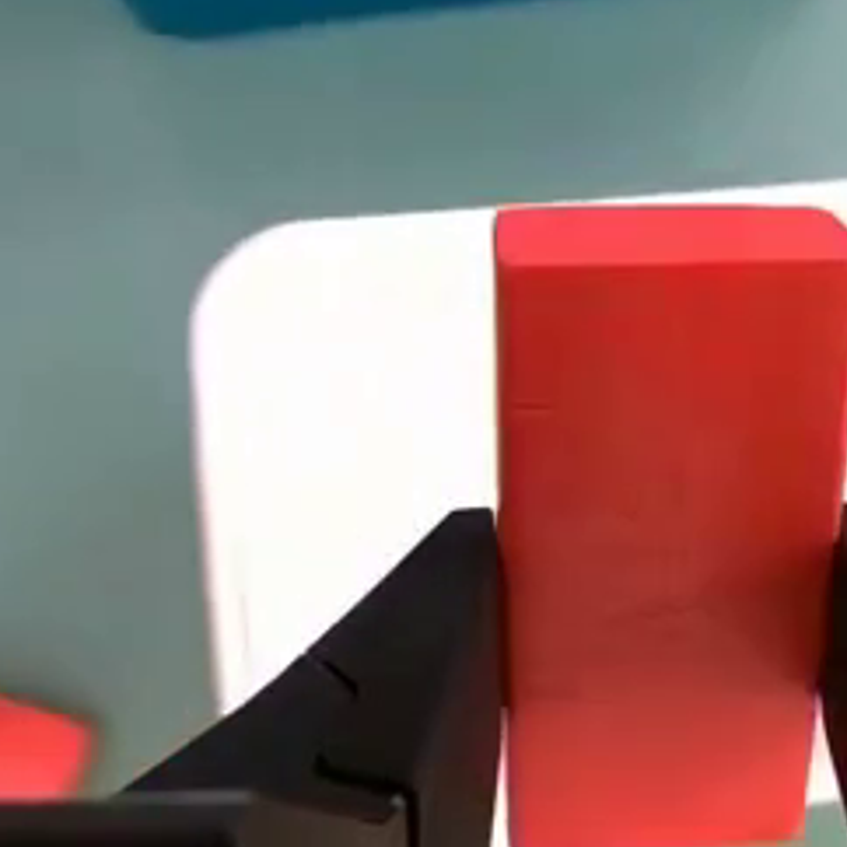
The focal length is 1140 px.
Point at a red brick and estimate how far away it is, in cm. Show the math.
Position in the image: (670, 509)
Edges: (498, 532), (838, 532)
Size in pixels = 838 - 498 = 340 px
Real size ~ 2.8 cm
Depth = focal length * real size / size in pixels = 1140 * 2.8 / 340 = 9.4 cm
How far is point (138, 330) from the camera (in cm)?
30.3
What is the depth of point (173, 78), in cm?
32.0
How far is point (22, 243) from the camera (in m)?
0.303
